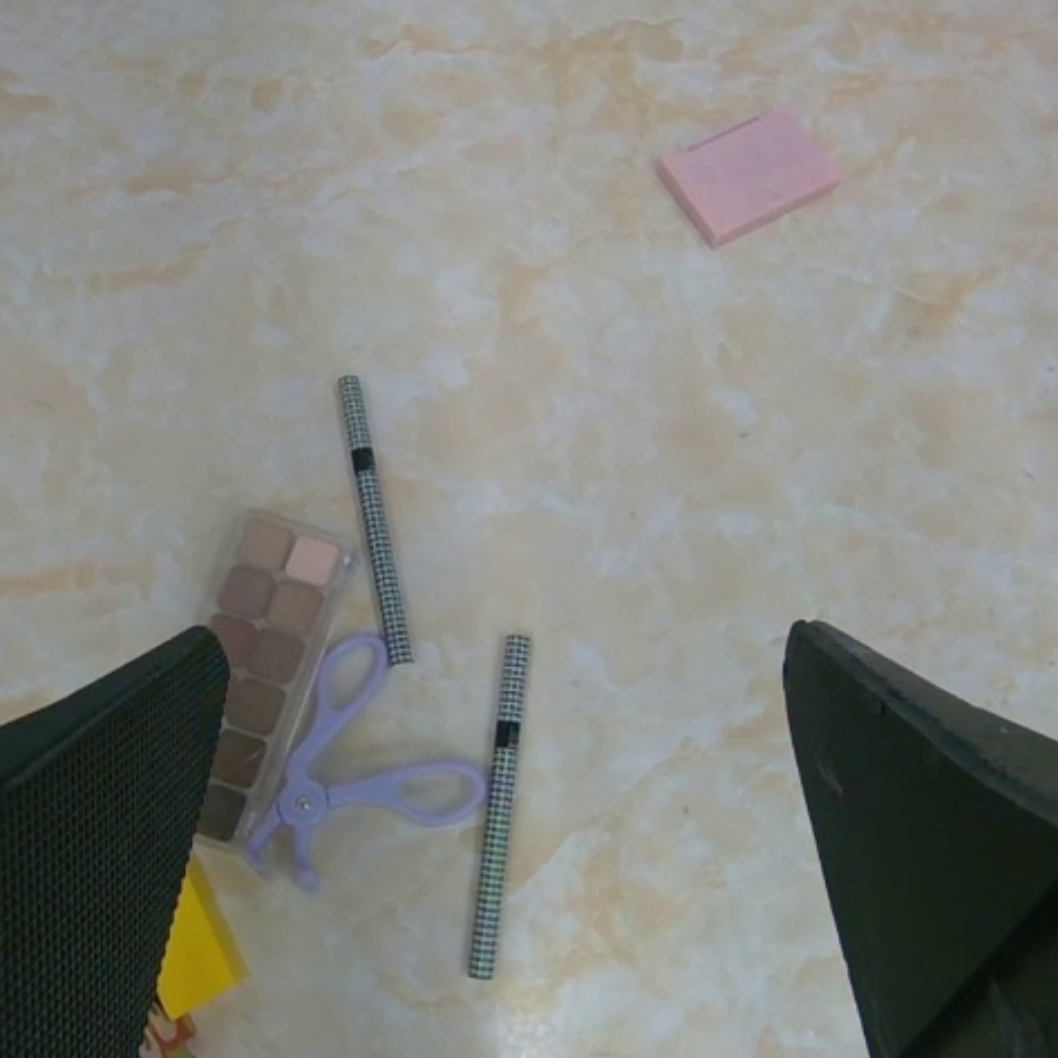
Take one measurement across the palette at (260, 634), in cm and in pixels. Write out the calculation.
Real size ≈ 12.7 cm
Endpoints: (198, 832), (296, 525)
Size in the image = √((296 - 198)² + (832 - 525)²) = 322 px
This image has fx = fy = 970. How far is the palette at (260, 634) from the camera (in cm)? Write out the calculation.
Depth = focal length × real size / size in the image = 970 × 12.7 / 322 = 38.3 cm
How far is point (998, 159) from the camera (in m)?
0.483
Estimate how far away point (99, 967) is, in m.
0.102
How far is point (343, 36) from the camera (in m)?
0.492
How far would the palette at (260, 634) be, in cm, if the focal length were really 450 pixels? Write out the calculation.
Depth = focal length × real size / size in the image = 450 × 12.7 / 322 = 17.7 cm
